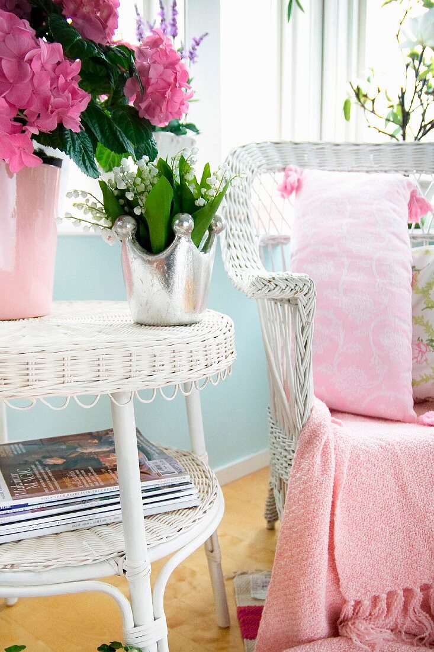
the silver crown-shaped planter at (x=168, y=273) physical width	5 inches.
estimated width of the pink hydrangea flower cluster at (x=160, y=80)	3 inches.
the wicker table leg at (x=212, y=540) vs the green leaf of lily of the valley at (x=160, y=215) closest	The green leaf of lily of the valley.
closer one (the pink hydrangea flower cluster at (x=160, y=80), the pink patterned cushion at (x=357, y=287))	The pink hydrangea flower cluster.
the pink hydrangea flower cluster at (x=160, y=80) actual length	5 inches.
